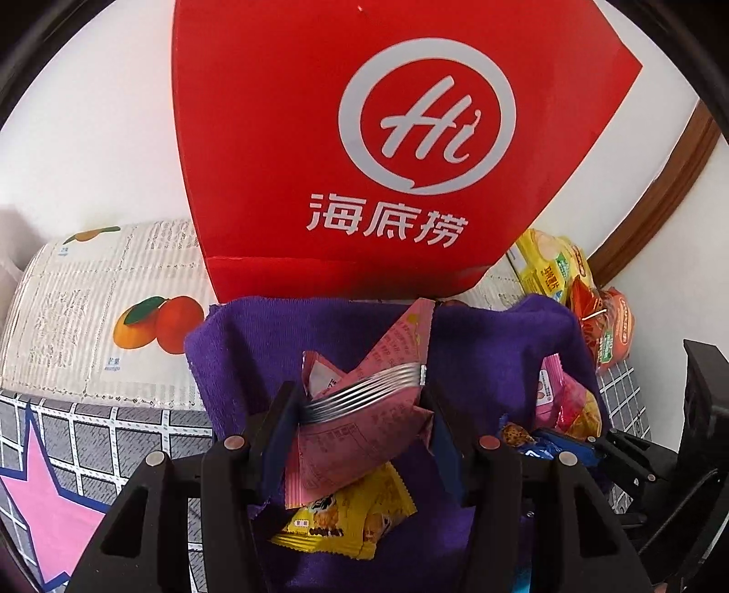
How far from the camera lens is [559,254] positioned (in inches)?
10.65

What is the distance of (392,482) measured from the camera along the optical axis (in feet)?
0.451

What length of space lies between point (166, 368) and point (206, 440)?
0.194ft

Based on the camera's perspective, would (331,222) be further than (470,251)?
No

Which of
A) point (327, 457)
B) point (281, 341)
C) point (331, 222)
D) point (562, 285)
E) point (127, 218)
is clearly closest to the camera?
point (327, 457)

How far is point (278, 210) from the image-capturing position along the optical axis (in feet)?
0.442

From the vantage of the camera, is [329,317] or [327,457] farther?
[329,317]

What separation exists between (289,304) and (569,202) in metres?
0.419

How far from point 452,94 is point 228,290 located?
0.180 m

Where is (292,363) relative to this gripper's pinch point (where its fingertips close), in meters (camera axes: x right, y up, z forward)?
(-0.042, 0.005, 0.041)

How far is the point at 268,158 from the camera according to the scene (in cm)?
10.6

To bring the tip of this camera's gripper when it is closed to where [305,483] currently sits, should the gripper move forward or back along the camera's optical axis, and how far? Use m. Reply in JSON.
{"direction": "back", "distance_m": 0.025}

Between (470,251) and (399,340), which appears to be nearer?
(399,340)

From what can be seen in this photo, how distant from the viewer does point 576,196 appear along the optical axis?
29.7 centimetres

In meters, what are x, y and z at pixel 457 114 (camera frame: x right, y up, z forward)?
(0.042, 0.087, 0.092)

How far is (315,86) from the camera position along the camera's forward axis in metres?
0.078

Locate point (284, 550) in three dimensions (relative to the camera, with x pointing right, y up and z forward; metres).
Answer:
(-0.044, -0.137, 0.117)

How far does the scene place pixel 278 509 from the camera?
0.129 m

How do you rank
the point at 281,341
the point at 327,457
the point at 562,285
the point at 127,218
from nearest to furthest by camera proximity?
the point at 327,457 → the point at 281,341 → the point at 127,218 → the point at 562,285

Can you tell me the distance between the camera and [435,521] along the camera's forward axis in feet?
0.486

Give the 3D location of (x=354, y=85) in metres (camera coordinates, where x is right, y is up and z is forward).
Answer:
(-0.002, 0.088, 0.080)

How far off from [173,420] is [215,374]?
5.4 cm

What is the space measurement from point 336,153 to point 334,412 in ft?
0.354

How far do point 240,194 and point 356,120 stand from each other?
0.067 meters

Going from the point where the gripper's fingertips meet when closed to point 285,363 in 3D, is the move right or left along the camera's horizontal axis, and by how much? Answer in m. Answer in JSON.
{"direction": "left", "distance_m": 0.046}

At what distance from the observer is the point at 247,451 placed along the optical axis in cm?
7.2

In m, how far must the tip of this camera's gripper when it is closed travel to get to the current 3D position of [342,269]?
0.086
